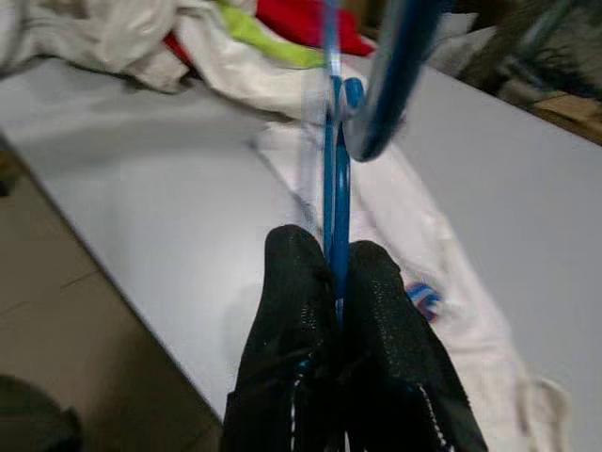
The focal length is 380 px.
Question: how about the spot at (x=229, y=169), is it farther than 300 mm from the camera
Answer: yep

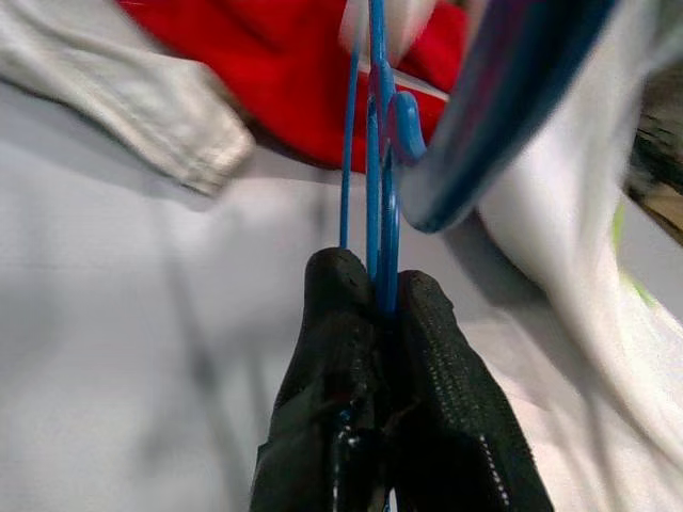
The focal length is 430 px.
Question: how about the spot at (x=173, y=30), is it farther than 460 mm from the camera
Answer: nope

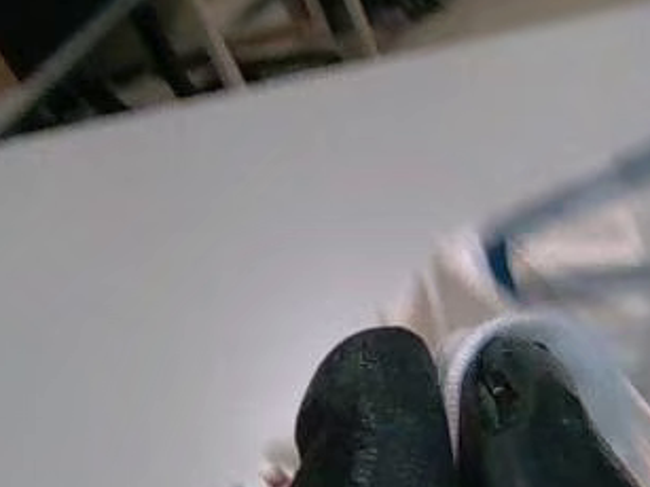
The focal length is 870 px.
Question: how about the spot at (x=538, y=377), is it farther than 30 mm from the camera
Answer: yep

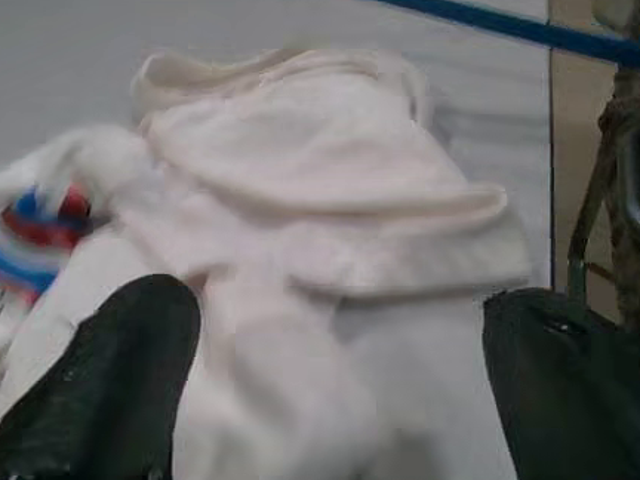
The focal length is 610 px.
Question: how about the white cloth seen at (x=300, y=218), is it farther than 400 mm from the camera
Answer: nope

